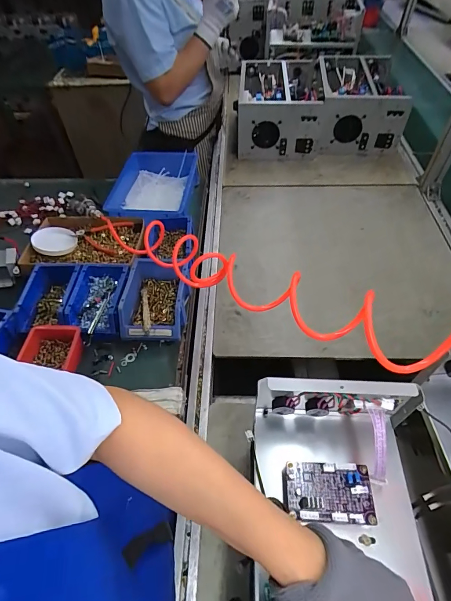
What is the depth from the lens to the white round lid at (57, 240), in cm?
83.0
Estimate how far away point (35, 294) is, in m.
0.72
